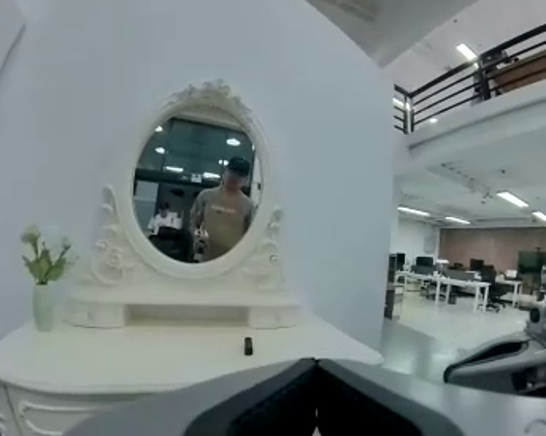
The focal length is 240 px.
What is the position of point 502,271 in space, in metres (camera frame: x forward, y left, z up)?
(4.064, -5.470, -1.207)

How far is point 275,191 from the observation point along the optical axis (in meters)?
0.931

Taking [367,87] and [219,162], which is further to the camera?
[367,87]

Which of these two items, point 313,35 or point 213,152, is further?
point 313,35

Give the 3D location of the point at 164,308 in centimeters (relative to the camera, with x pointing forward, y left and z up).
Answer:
(72.1, 35.6, -28.1)

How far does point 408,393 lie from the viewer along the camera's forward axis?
56 mm

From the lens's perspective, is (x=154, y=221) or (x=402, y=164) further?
(x=402, y=164)

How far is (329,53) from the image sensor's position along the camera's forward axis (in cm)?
111.6

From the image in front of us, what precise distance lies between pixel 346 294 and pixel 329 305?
10.5cm

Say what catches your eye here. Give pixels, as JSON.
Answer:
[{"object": "oval mirror", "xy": [199, 191]}]

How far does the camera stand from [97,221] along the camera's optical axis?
743 millimetres

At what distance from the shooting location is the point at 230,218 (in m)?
0.941

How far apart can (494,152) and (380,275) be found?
301.7 cm

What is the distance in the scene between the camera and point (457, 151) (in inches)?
102.73

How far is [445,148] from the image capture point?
278.5cm

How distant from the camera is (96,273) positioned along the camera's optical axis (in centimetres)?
72.4

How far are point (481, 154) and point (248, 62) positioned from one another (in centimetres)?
342.0

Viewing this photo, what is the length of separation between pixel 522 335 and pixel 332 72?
1.297 metres
